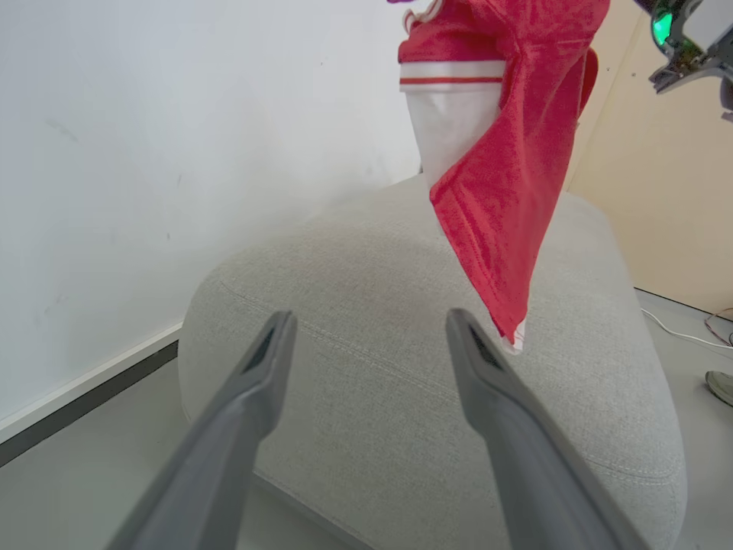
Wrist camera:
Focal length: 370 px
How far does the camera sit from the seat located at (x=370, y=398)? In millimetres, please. Its depth is about 344 millimeters.
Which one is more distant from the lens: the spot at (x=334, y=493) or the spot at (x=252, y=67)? The spot at (x=252, y=67).
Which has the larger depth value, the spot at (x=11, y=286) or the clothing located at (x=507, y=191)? That would be the spot at (x=11, y=286).
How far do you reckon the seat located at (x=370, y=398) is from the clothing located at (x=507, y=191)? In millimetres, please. 215 millimeters or so.
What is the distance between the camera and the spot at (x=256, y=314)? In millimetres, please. Roughly 398 millimeters.
